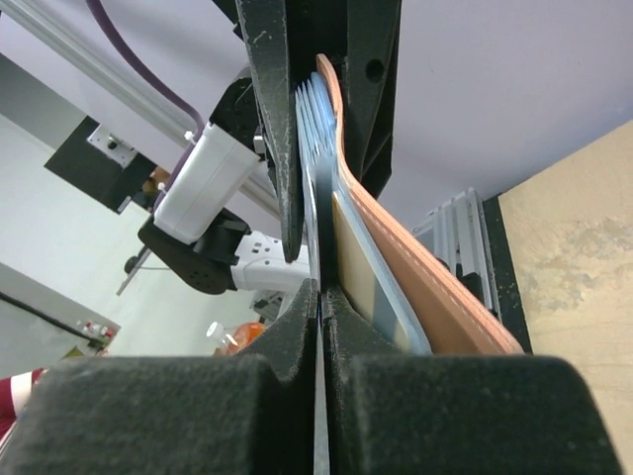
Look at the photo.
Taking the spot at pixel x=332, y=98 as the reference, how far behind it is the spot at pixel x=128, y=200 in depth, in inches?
38.7

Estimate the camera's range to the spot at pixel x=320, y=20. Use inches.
6.8

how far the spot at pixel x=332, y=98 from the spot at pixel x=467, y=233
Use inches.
21.6

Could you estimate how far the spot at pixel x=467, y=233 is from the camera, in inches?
25.5

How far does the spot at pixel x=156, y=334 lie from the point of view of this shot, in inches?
106.9

